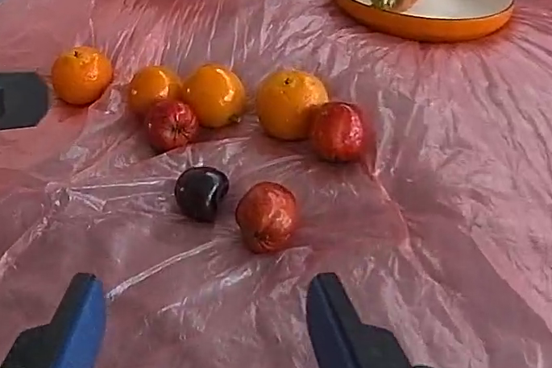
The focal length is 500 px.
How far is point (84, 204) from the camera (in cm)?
27.1
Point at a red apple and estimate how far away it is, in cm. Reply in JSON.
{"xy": [267, 217], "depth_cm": 22.9}
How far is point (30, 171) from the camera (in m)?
0.296
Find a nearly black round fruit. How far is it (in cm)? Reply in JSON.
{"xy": [200, 187], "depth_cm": 25.6}
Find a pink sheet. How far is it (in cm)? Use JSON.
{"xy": [512, 227], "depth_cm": 20.7}
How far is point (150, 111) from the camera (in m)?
0.311
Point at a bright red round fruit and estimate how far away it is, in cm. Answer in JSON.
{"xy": [338, 136], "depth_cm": 26.1}
